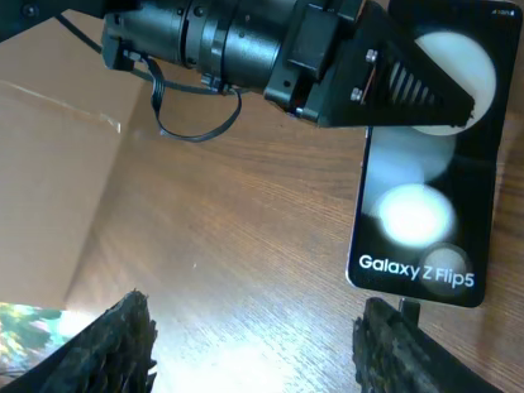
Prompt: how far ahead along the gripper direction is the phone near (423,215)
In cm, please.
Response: 11.3 cm

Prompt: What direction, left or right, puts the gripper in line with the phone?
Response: Right

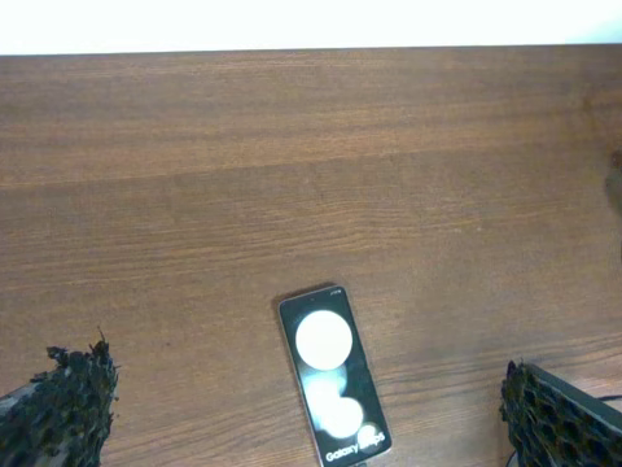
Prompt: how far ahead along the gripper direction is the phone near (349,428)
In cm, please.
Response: 20.9 cm

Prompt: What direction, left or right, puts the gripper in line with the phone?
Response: Right

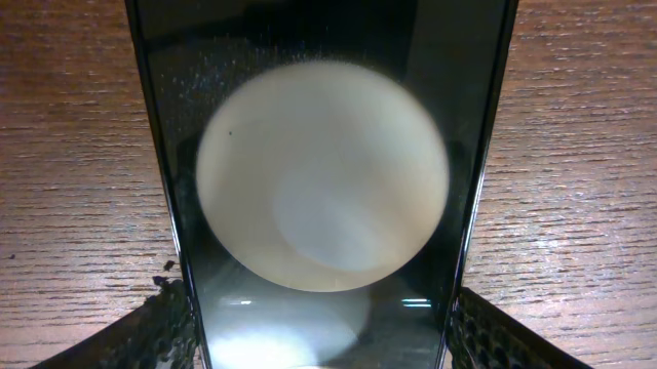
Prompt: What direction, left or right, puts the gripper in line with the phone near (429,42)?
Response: Right

